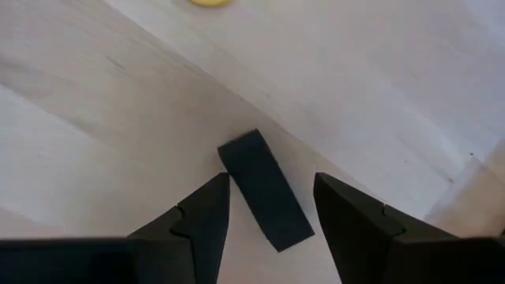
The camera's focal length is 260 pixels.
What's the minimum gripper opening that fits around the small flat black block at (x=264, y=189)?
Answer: approx. 2.0 cm
